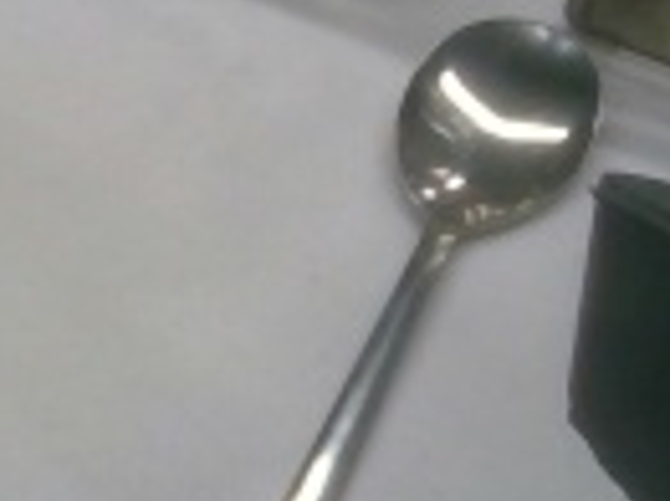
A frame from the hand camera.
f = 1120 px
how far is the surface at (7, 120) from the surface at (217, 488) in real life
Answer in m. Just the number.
0.104

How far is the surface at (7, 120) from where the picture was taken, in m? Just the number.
0.237

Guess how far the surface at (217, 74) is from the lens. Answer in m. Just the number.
0.246

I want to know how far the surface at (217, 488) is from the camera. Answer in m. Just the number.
0.178

